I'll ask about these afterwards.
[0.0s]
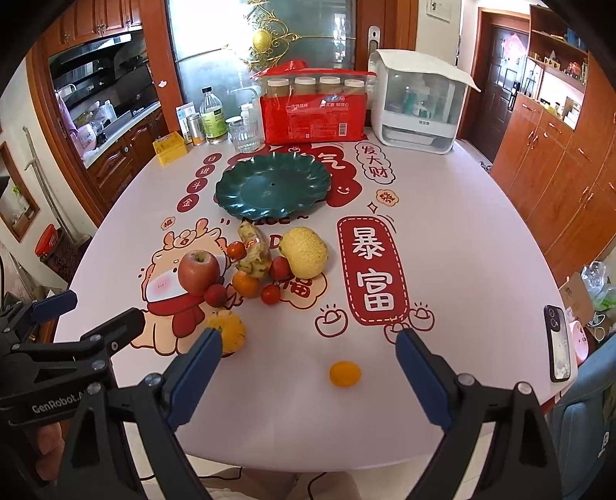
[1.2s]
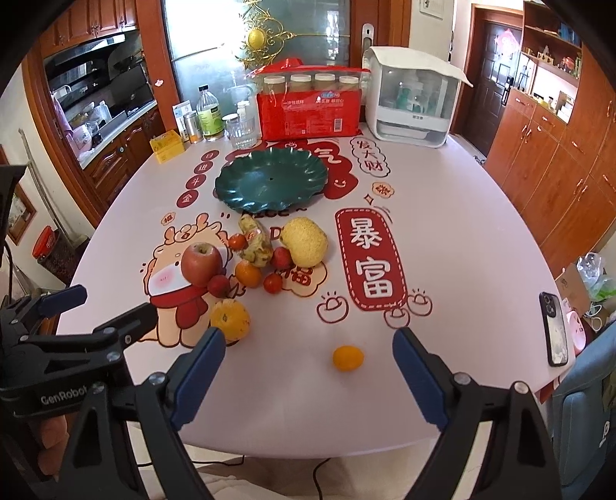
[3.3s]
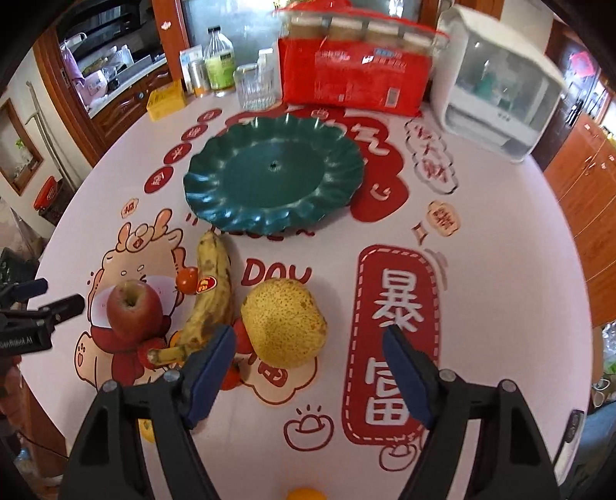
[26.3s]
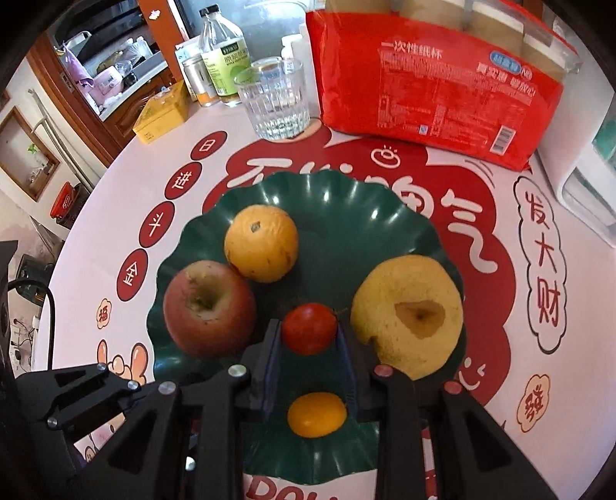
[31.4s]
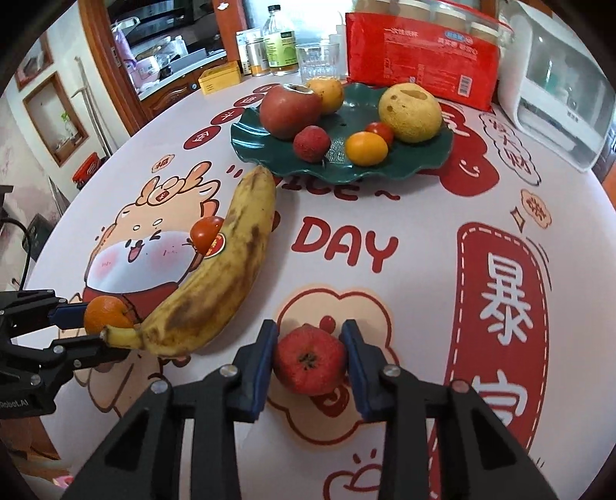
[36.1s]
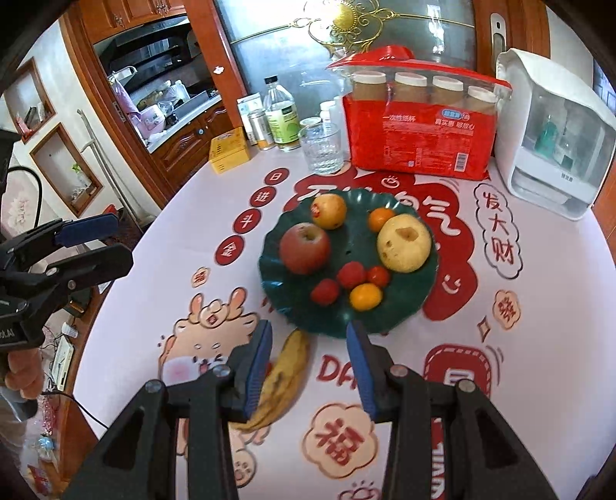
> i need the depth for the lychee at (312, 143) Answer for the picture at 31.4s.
It's about 17.8cm away.
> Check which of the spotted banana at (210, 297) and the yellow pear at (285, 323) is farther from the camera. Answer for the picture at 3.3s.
The spotted banana lies farther out.
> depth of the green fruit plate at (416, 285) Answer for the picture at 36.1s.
About 26.4cm.
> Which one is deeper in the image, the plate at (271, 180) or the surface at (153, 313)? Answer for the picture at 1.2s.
The plate at (271, 180) is farther.
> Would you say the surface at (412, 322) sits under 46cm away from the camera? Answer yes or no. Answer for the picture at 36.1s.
yes
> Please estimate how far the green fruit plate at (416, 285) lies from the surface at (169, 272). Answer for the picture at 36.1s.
approx 41.1cm
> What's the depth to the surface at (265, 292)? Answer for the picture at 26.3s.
It's 17.6cm away.
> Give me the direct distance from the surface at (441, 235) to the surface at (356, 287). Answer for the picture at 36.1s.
Roughly 16.8cm in a straight line.
